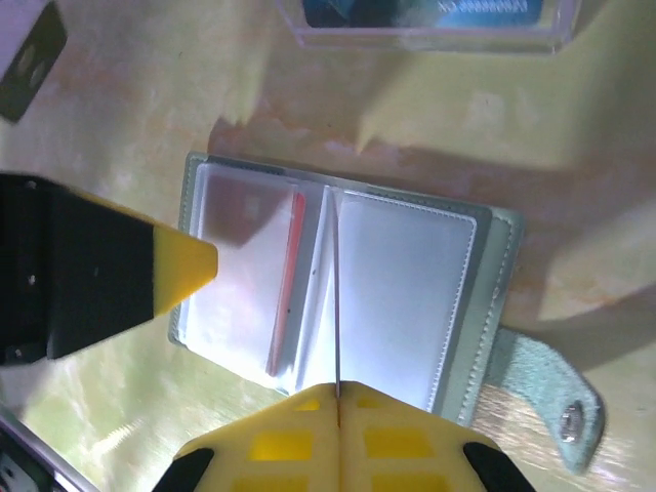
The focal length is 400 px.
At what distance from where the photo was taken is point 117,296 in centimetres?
14.1

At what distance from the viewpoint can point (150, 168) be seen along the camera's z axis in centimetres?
22.8

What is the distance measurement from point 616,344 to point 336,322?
97 mm

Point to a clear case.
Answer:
(431, 12)

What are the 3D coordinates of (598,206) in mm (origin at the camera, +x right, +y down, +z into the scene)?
(85, -13, 125)

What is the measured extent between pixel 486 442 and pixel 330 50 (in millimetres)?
156

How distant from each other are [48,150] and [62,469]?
0.242 meters

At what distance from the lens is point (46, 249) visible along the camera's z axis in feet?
0.424

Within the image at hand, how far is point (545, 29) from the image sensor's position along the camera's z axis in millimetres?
120

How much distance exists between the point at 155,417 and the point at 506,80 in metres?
0.257

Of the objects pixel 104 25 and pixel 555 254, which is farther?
pixel 104 25

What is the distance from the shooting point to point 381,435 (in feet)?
0.232

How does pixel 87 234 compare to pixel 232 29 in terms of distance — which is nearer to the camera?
pixel 87 234

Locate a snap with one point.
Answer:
(571, 421)

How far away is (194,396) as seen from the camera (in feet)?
0.735

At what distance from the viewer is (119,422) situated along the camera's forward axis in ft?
0.861

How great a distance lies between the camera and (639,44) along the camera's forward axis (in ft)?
0.386

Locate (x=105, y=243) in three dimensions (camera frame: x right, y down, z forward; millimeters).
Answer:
(-78, -1, 137)

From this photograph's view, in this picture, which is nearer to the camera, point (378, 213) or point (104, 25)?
point (378, 213)
